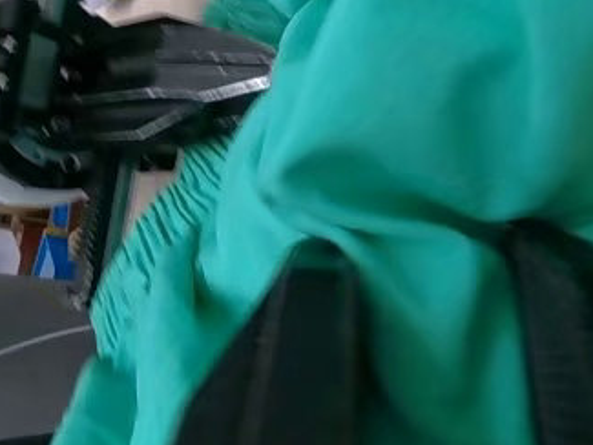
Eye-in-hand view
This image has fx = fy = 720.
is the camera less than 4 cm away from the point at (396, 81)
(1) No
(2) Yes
(1) No

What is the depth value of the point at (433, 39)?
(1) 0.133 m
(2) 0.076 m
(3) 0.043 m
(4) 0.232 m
(2) 0.076 m

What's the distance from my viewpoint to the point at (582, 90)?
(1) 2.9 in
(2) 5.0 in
(1) 2.9 in

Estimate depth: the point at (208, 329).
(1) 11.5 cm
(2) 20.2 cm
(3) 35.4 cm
(1) 11.5 cm

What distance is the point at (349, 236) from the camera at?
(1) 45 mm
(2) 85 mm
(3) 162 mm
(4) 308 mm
(2) 85 mm

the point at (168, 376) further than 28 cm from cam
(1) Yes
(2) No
(2) No

